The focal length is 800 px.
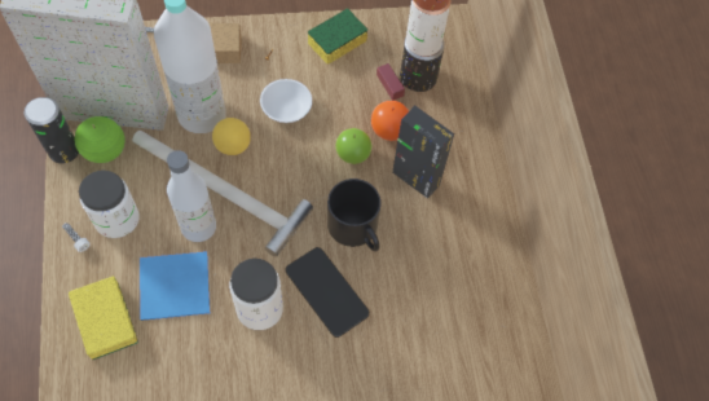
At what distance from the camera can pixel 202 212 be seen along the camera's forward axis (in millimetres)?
1321

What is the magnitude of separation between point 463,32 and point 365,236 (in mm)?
518

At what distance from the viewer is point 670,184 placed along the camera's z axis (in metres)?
2.588

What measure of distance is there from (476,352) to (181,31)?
699mm

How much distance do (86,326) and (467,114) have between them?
0.777 m

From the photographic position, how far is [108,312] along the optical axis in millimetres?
1310

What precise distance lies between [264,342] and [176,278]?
18.4cm

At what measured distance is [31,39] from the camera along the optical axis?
129.6cm

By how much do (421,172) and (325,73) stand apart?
31.3 centimetres

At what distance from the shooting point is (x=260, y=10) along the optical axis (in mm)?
2835

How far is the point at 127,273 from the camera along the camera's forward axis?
4.502 ft

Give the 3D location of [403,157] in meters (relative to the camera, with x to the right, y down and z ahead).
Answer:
(0.086, -0.076, 1.408)

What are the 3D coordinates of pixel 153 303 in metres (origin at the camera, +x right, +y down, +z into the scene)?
(-0.328, 0.169, 1.344)

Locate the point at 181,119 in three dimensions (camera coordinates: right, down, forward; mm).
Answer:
(-308, -145, 1480)

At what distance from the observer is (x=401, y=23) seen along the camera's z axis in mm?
1638

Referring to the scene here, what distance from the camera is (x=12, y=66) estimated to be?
2.685 meters

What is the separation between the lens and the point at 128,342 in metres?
1.297
